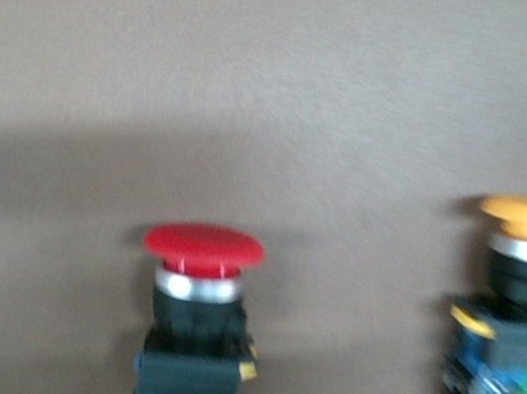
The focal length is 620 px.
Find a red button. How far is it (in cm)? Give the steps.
Position in the image: (205, 252)
Edge pixels: (149, 250), (263, 250)
Size in pixels = 263 - 149 = 114 px
True size ≈ 3.6 cm
Distance = focal length · true size / size in pixels = 620 · 3.6 / 114 = 19.6 cm
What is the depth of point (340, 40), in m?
0.21
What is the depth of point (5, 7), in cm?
20.4
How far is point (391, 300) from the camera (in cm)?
22.1
